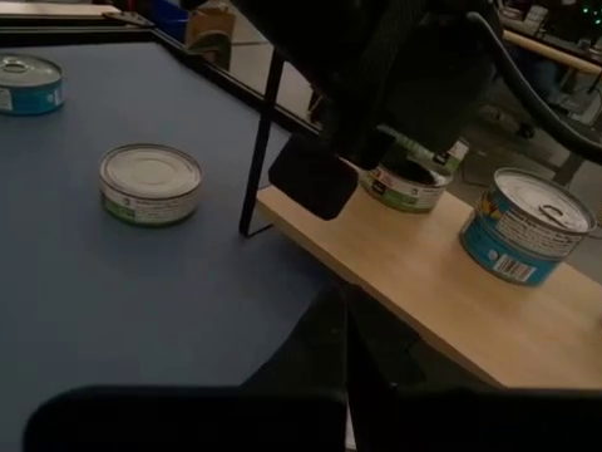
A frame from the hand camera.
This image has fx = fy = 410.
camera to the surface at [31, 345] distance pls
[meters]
about 0.242 m

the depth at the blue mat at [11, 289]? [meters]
about 0.268 m

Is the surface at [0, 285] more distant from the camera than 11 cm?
yes

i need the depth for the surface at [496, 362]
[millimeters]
about 270 mm

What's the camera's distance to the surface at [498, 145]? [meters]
about 3.033 m

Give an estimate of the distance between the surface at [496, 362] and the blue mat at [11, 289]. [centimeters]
about 32.5 cm

